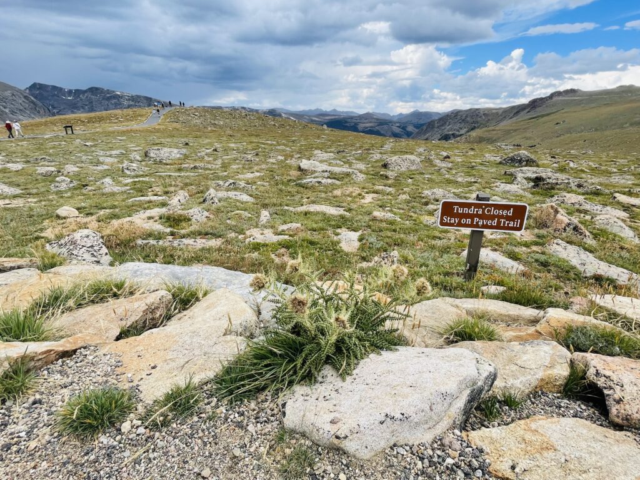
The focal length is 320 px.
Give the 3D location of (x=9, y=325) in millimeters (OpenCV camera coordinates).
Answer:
(-4502, 1238, 4594)

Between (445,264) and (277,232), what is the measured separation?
663 centimetres

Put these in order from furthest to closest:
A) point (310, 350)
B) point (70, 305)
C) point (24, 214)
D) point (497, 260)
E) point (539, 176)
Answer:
point (539, 176) > point (24, 214) > point (497, 260) > point (70, 305) > point (310, 350)

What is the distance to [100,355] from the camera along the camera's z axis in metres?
4.40

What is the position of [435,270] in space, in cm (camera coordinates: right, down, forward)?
(352, 93, 966)

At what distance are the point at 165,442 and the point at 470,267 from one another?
299 inches

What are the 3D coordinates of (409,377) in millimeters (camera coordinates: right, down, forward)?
(989, 1530, 3516)

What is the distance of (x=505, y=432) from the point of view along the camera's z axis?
322 cm

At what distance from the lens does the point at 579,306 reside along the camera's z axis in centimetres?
661

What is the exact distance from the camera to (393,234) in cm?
1333

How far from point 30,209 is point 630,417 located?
21620mm

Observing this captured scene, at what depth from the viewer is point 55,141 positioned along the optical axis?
4428 centimetres

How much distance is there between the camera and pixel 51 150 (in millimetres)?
36531

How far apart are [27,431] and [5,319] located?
7.55 feet

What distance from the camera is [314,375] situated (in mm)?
3744

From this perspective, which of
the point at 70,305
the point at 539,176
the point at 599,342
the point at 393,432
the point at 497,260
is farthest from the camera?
the point at 539,176

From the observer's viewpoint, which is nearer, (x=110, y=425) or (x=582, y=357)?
(x=110, y=425)

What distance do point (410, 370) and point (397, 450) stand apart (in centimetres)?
84

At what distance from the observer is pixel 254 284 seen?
4477 millimetres

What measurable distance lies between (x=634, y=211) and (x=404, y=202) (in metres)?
12.7

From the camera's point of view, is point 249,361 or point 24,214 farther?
point 24,214

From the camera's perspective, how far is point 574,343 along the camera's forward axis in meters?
4.75
